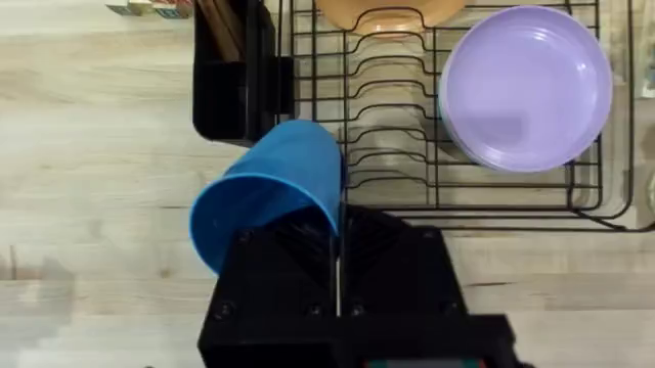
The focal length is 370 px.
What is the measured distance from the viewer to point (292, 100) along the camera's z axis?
449 mm

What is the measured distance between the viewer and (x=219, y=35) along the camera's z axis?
14.56 inches

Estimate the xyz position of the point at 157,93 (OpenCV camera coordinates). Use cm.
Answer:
(-22.5, -11.0, 48.2)

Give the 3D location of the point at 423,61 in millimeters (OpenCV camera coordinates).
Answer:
(113, -145, 463)

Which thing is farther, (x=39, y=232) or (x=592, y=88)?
(x=39, y=232)

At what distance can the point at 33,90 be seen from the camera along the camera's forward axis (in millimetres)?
489

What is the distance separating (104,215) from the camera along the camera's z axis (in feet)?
1.58

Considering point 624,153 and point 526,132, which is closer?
point 526,132

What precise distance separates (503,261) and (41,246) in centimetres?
58.9

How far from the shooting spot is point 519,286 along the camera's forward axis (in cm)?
45.9

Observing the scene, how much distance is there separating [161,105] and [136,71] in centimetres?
5.6

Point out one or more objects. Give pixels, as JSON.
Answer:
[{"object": "blue cup", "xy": [268, 199]}]

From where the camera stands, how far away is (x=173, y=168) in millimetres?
479

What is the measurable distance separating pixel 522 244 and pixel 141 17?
22.15 inches

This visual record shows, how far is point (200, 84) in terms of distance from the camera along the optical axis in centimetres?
35.3

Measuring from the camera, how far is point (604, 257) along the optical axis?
1.495 ft

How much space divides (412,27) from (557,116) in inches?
7.66
